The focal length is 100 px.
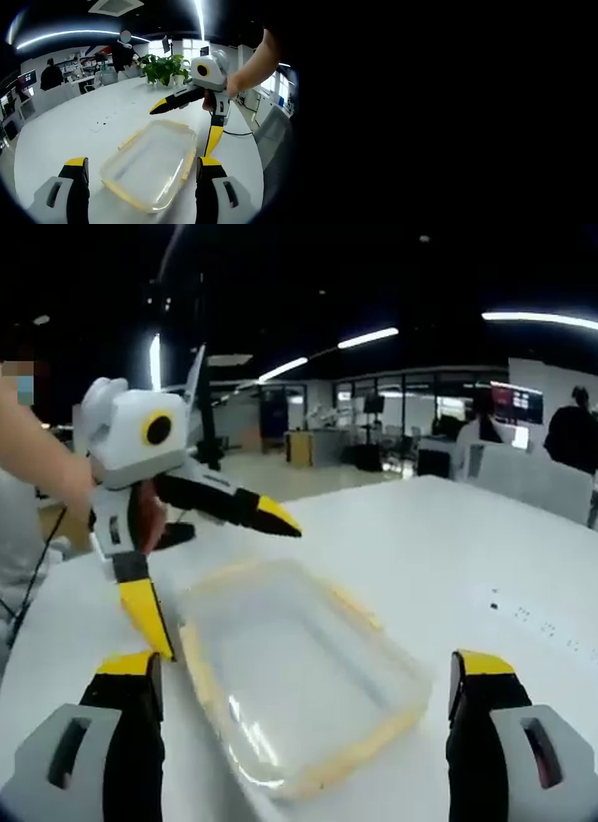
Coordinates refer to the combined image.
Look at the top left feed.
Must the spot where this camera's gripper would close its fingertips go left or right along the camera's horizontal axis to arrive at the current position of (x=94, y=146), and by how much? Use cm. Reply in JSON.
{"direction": "left", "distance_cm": 14.9}

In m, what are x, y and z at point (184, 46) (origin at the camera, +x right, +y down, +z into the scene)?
(2.168, -3.823, 4.440)

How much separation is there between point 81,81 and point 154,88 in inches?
108.07

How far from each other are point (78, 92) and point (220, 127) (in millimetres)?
3034

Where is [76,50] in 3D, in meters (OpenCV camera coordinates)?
(-3.891, -3.451, 3.594)

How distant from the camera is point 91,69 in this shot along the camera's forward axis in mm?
4197

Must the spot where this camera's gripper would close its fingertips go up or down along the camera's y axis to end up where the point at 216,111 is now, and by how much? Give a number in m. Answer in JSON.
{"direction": "up", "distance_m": 0.053}

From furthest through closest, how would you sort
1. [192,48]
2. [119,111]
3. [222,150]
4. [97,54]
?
[192,48] > [97,54] > [119,111] > [222,150]

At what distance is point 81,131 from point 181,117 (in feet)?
1.269

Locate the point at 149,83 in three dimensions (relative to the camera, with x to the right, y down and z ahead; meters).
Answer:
(0.016, -0.277, 0.899)

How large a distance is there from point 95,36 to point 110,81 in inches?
130.59

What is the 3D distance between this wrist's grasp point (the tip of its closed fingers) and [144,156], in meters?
0.111

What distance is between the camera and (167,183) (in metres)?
0.155

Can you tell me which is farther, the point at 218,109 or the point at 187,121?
the point at 187,121

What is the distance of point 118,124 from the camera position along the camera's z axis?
0.343 m

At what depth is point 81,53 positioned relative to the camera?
387.3 centimetres

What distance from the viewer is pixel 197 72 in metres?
0.174

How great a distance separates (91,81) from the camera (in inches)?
107.68

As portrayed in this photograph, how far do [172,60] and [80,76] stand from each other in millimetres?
4478

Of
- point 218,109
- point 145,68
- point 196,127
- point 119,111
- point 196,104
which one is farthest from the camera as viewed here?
point 145,68

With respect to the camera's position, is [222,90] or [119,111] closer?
[222,90]

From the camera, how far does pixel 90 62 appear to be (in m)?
4.348

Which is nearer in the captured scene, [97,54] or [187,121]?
[187,121]

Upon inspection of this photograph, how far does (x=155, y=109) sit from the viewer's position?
23.3 cm

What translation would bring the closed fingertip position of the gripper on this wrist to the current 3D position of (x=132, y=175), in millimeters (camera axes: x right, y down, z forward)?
(-29, 79, 50)

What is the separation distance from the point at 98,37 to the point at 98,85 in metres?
3.382

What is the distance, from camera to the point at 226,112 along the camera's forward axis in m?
0.125
